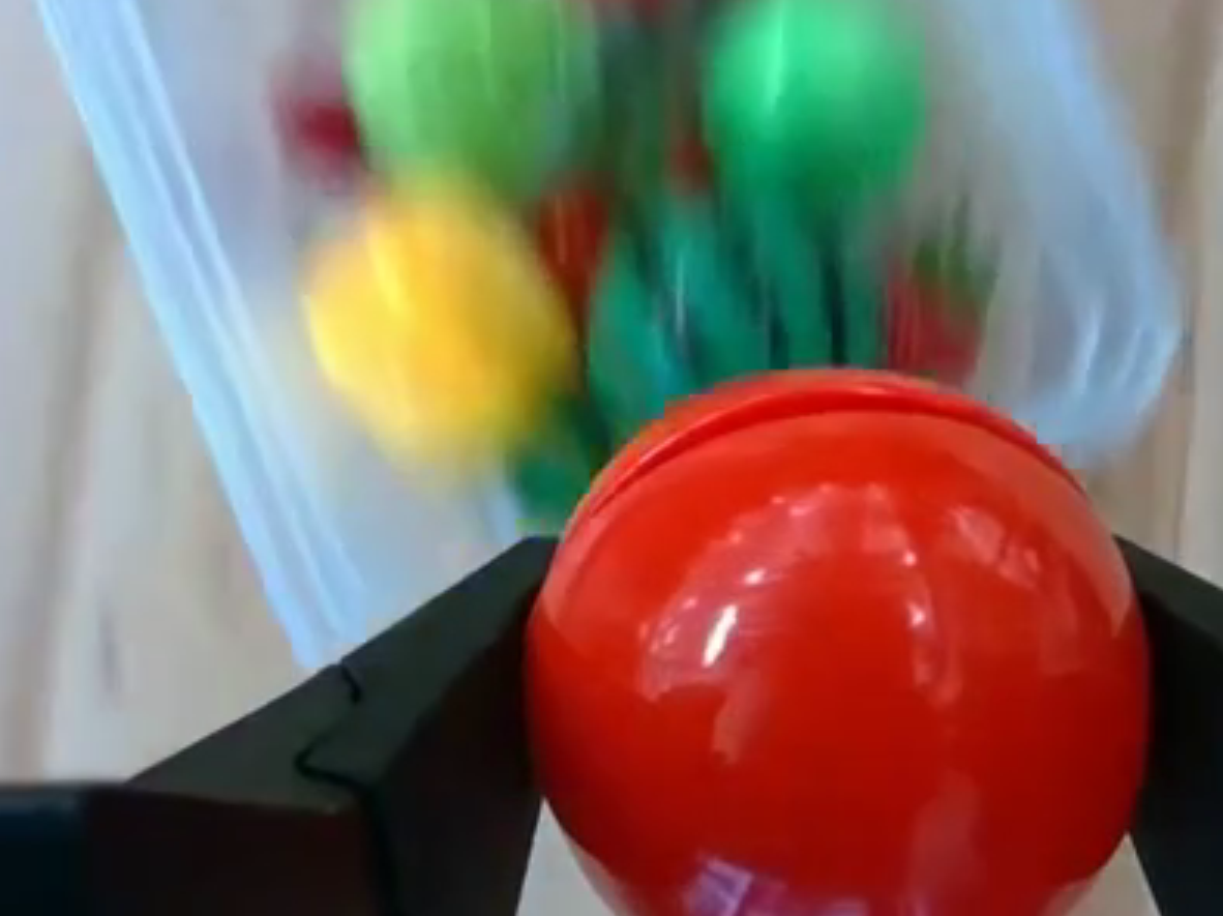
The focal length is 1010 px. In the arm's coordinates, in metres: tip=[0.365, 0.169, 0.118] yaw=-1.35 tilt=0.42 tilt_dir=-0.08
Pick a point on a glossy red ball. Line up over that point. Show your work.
Glossy red ball: at (830, 662)
Where the gripper would land: (840, 591)
Offset right in the picture ≈ -0.009 m
Offset up in the picture ≈ 0.000 m
Picture right, in the arm's axes = (cos(yaw), sin(yaw)) = (cos(-1.35), sin(-1.35)) = (0.219, -0.976)
Picture up, in the arm's axes = (-sin(yaw), cos(yaw)) = (0.976, 0.219)
Move = offset right * picture right + offset up * picture up = -0.009 * (0.219, -0.976) + 0.000 * (0.976, 0.219) = (-0.002, 0.009) m
New position = tip + move = (0.365, 0.169) + (-0.002, 0.009) = (0.363, 0.178) m
Length of the move = sqrt((-0.002)^2 + 0.009^2) = 0.009 m
Lined up before the move (within 0.02 m)? 0.009 < 0.02, so yes
